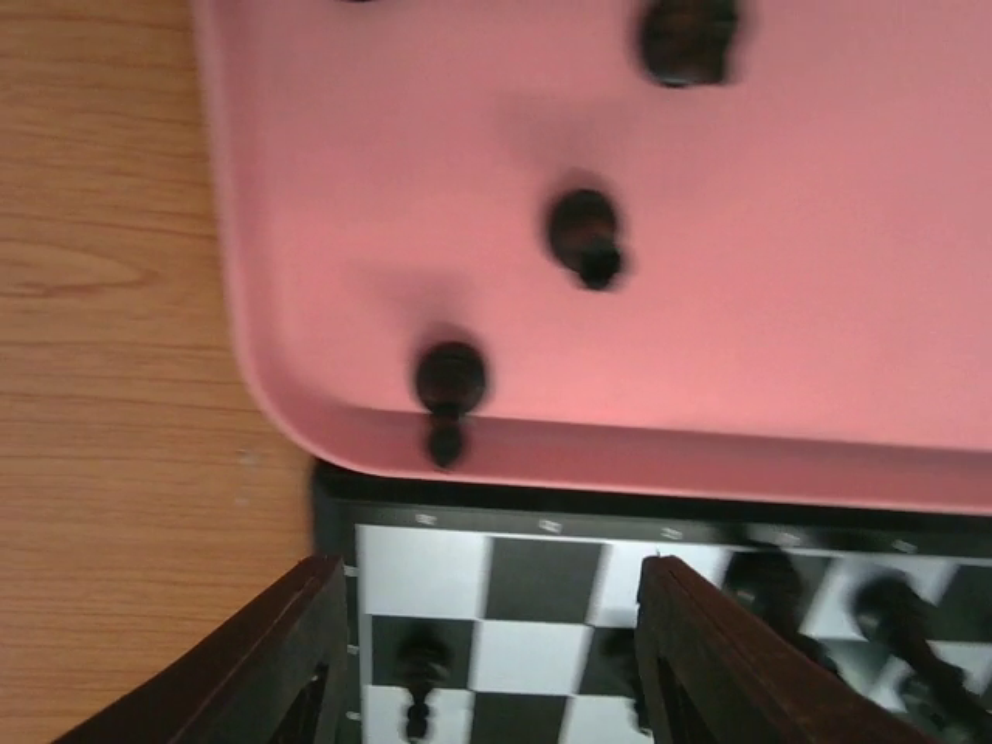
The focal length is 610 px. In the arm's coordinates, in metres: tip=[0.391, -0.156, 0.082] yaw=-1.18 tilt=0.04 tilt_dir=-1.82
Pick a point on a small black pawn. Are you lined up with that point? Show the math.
Small black pawn: at (450, 380)
Where the gripper would land: (485, 397)
Error right in the image ≈ -0.008 m
Error up in the image ≈ 0.010 m
Image right, in the arm's axes = (cos(yaw), sin(yaw)) = (cos(-1.18), sin(-1.18)) = (0.381, -0.925)
Image up, in the arm's axes = (-sin(yaw), cos(yaw)) = (0.925, 0.381)
Move = error right * image right + error up * image up = -0.008 * (0.381, -0.925) + 0.010 * (0.925, 0.381) = (0.006, 0.011) m
Target = tip + move = (0.391, -0.156) + (0.006, 0.011) = (0.397, -0.145) m
Distance to move = sqrt(0.006^2 + 0.011^2) = 0.013 m
Lined up (within 0.02 m)? 0.013 < 0.02, so yes
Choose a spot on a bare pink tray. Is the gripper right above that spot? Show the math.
Bare pink tray: at (791, 347)
Where the gripper would land: (485, 397)
Error right in the image ≈ 0.075 m
Error up in the image ≈ 0.014 m
Image right, in the arm's axes = (cos(yaw), sin(yaw)) = (cos(-1.18), sin(-1.18)) = (0.381, -0.925)
Image up, in the arm's axes = (-sin(yaw), cos(yaw)) = (0.925, 0.381)
Move = error right * image right + error up * image up = 0.075 * (0.381, -0.925) + 0.014 * (0.925, 0.381) = (0.042, -0.064) m
Target = tip + move = (0.391, -0.156) + (0.042, -0.064) = (0.433, -0.220) m
Distance to move = sqrt(0.042^2 + (-0.064)^2) = 0.077 m
Lined up (within 0.02 m)? 0.077 >= 0.02, so no
